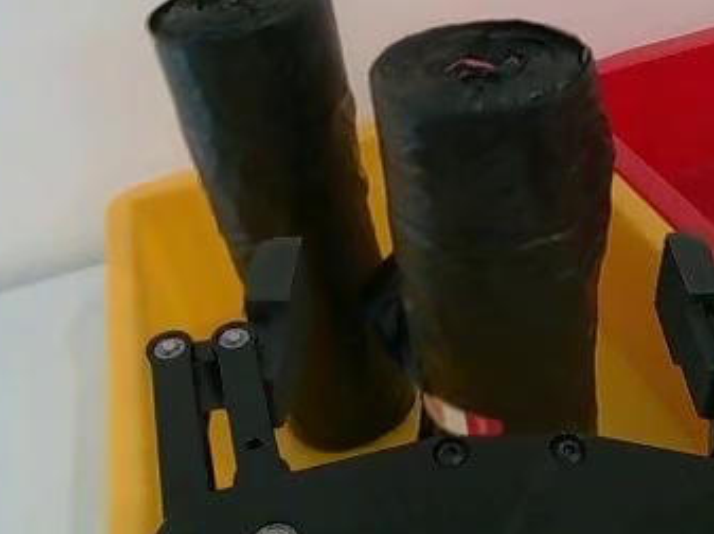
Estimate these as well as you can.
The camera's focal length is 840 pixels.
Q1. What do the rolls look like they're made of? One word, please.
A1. Plastic

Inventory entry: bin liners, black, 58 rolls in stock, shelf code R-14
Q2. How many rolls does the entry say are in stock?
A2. 58 rolls

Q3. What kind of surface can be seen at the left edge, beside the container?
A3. A plain white surface

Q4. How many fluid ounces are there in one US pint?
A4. 16 fluid ounces

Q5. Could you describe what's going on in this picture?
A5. Two black rolls, which look like rolled-up garbage bags, stand in a yellow bin with part of a red bin beside it. A black gripper reaches in from the bottom of the view, and there is a pale wall behind.

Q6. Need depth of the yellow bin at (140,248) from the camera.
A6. 0.332m

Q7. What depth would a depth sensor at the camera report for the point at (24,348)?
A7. 0.401m

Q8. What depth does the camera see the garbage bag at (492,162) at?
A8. 0.160m

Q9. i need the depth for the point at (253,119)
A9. 0.222m

